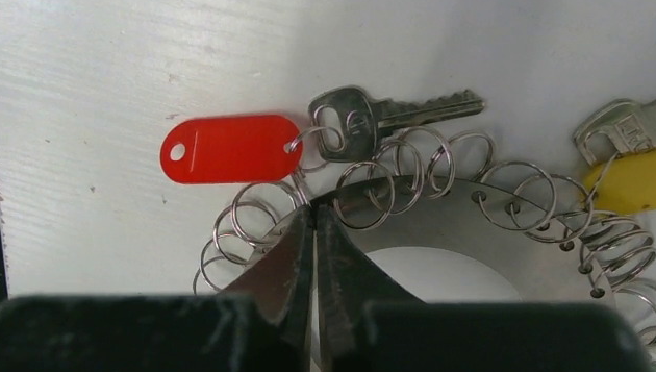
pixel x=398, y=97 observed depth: 13.6 centimetres
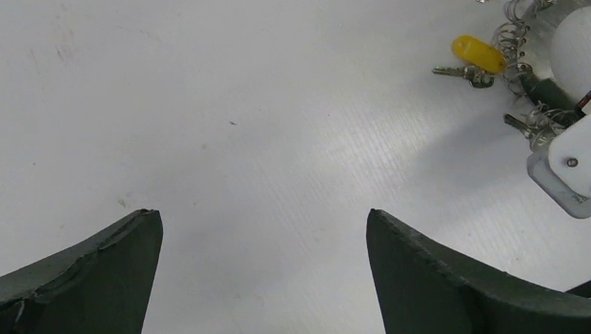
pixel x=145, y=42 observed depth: 39.7 centimetres
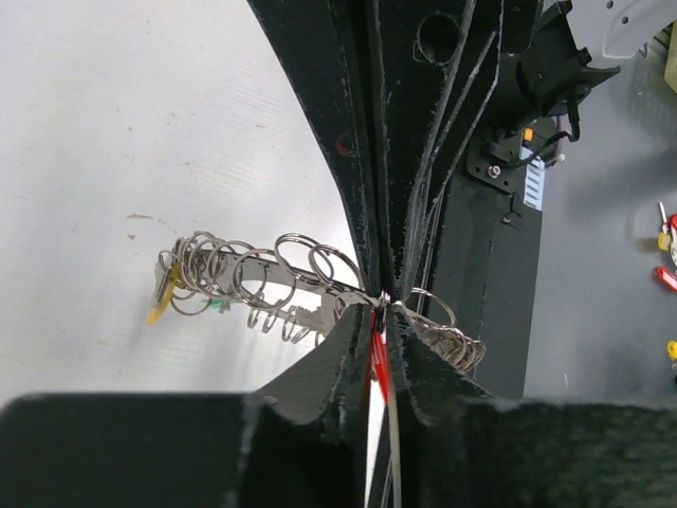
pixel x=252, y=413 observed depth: 3.9 centimetres
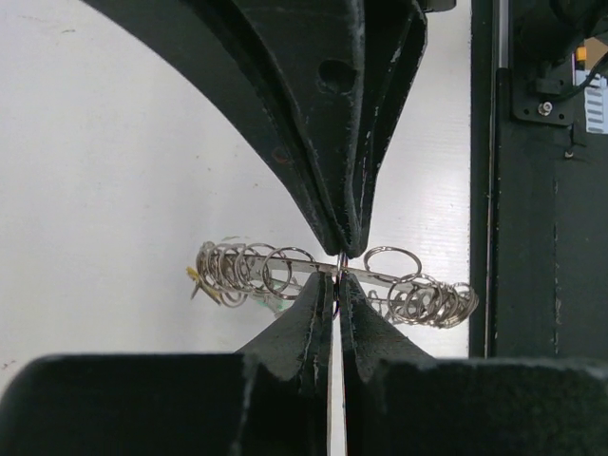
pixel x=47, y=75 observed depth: 42.5 centimetres
